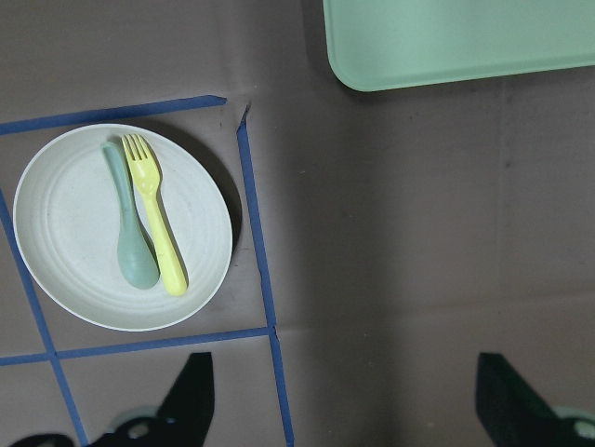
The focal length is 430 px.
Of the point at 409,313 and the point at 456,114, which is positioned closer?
the point at 456,114

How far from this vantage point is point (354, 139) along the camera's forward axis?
1.286 ft

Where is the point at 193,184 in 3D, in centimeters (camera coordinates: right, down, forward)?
(-9.7, -3.7, 39.4)

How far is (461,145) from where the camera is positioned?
0.394 metres

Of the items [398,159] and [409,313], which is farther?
[409,313]

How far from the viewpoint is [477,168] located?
1.314 ft

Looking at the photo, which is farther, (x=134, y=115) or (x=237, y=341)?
(x=237, y=341)

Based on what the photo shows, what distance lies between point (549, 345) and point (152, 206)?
43.0 cm

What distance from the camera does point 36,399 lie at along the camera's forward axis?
471 mm

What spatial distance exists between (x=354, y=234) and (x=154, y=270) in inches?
7.82

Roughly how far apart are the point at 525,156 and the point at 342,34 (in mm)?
201

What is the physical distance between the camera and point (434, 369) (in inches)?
18.29

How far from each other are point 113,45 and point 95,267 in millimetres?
209

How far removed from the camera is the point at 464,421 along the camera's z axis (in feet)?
1.591

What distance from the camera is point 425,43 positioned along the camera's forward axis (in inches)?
14.36

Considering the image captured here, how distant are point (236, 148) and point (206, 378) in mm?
284

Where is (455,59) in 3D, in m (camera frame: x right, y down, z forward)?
(0.133, -0.142, 0.369)

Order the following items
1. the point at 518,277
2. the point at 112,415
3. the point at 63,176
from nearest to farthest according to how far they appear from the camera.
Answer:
the point at 63,176 → the point at 518,277 → the point at 112,415

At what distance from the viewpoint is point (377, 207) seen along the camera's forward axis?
411 millimetres

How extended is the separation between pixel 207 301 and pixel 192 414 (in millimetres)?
293

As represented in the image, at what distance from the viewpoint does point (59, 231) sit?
0.415 m

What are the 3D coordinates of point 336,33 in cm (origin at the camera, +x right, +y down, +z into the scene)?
(3.0, -16.1, 36.1)

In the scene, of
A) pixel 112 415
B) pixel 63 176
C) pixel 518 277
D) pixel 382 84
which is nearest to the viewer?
pixel 382 84
